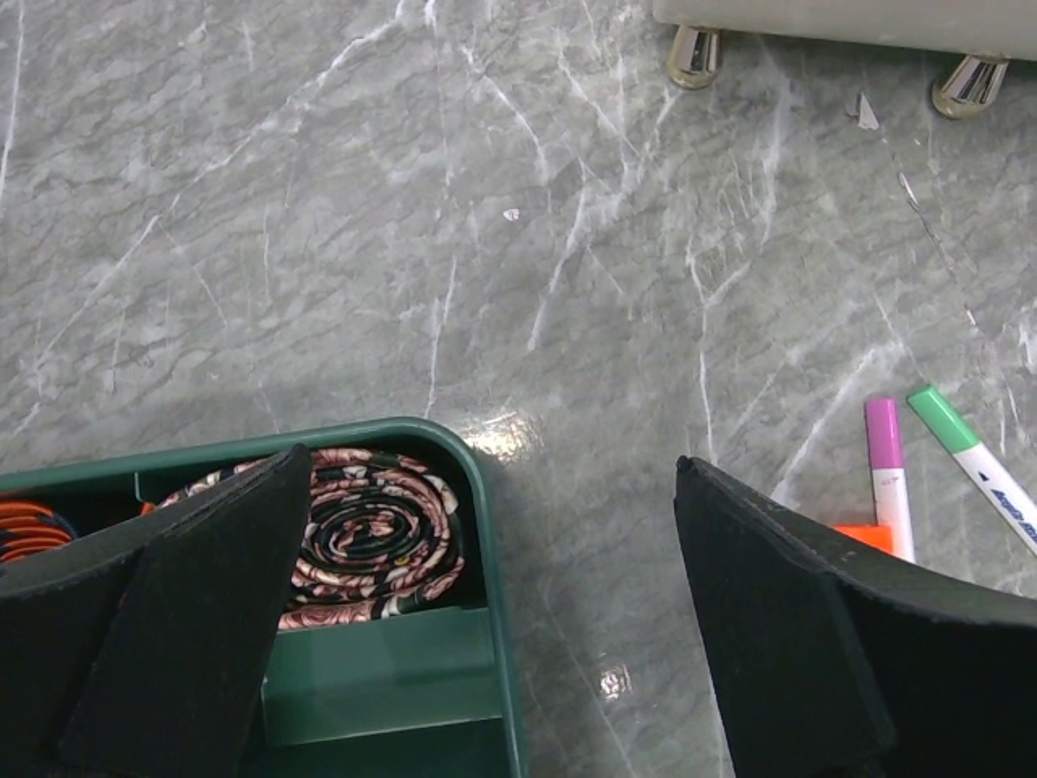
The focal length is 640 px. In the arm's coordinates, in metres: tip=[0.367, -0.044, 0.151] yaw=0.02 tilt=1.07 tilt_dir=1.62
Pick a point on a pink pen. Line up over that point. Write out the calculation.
Pink pen: at (880, 412)
Going straight down, the gripper lands at: (520, 490)
Offset right in the image ≈ 0.157 m
Offset up in the image ≈ 0.034 m
Image right, in the arm's axes = (cos(yaw), sin(yaw)) = (cos(0.02), sin(0.02)) = (1.000, 0.020)
Image up, in the arm's axes = (-sin(yaw), cos(yaw)) = (-0.020, 1.000)
Move = offset right × image right + offset up × image up = 0.157 × (1.000, 0.020) + 0.034 × (-0.020, 1.000) = (0.156, 0.037) m
Goal = tip + move = (0.367, -0.044) + (0.156, 0.037) = (0.523, -0.007) m
Length of the move = √(0.156² + 0.037²) = 0.160 m
Lined up to begin with (within 0.02 m)? 0.160 ≥ 0.02, so no
